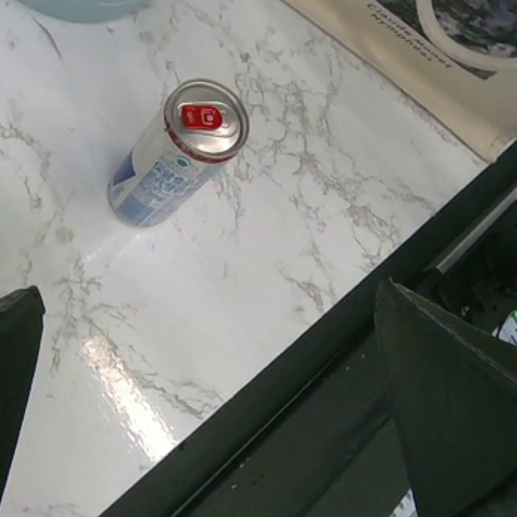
Is the silver can located at [175, 157] within a radius of 9 centimetres around the gripper fingertips? Answer yes or no.
no
